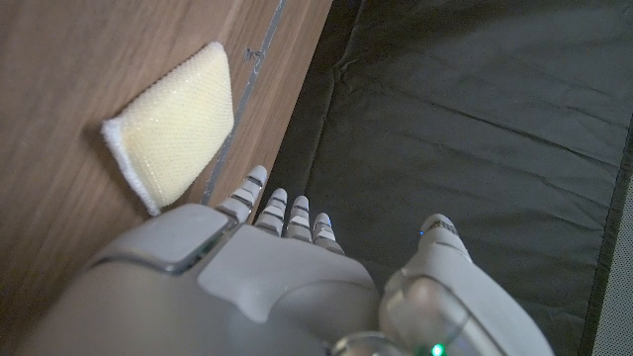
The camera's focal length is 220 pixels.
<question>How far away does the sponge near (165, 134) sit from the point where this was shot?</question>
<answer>Approximately 13.3 cm.</answer>
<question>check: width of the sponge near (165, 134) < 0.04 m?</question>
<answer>No.</answer>
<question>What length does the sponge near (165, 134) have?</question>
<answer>Approximately 9.8 cm.</answer>
